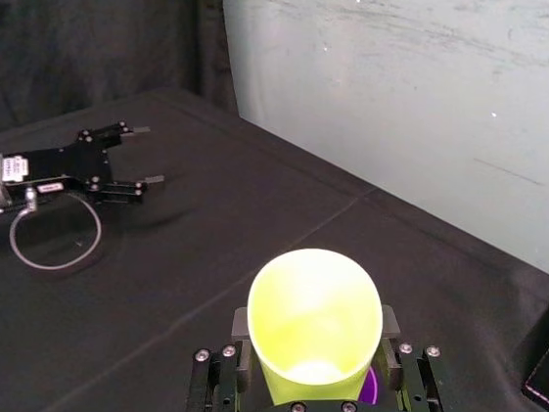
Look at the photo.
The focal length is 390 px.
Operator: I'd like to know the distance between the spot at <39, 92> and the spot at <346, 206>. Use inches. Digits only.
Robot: 25.0
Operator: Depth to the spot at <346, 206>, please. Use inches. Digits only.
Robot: 20.3
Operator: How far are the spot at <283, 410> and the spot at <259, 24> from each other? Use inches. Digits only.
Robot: 40.9
